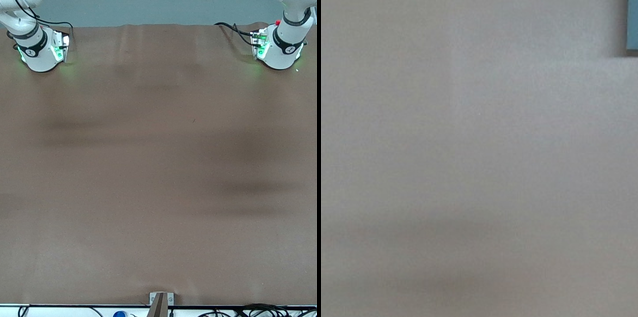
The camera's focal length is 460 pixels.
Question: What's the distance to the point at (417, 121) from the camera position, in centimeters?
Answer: 61.1 cm

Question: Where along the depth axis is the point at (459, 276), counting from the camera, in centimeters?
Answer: 62.0 cm

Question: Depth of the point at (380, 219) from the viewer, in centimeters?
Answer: 62.3 cm

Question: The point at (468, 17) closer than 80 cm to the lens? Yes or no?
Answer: yes

